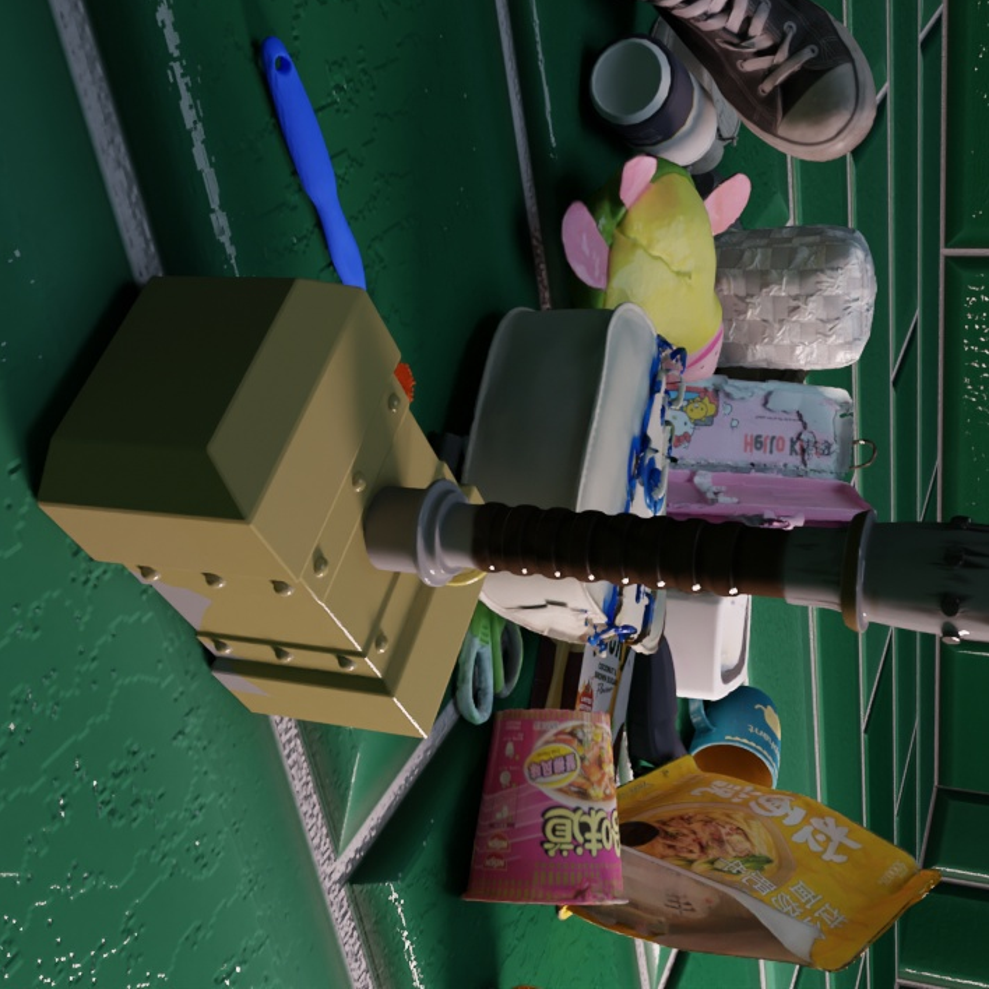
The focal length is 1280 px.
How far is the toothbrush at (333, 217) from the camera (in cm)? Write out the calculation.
Edges: (273, 38), (406, 393)
True span parallel to the image plane ≈ 16.8 cm
Apparent span = sqrt((406 - 273)^2 + (393 - 38)^2) = 379 px
Distance from the camera = focal length * true span / apparent span = 1280 * 16.8 / 379 = 56.7 cm
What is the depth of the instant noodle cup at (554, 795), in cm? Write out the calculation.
Edges: (544, 709), (544, 904)
True span parallel to the image plane ≈ 11.6 cm
Apparent span = 904 - 709 = 195 px
Distance from the camera = focal length * true span / apparent span = 1280 * 11.6 / 195 = 76.1 cm
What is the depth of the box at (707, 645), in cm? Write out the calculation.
Edges: (707, 594), (707, 701)
True span parallel to the image plane ≈ 9.2 cm
Apparent span = 701 - 594 = 107 px
Distance from the camera = focal length * true span / apparent span = 1280 * 9.2 / 107 = 110.1 cm
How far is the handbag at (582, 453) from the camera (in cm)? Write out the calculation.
Edges: (575, 310), (555, 640)
True span parallel to the image plane ≈ 19.3 cm
Apparent span = sqrt((575 - 555)^2 + (640 - 310)^2) = 331 px
Distance from the camera = focal length * true span / apparent span = 1280 * 19.3 / 331 = 74.6 cm
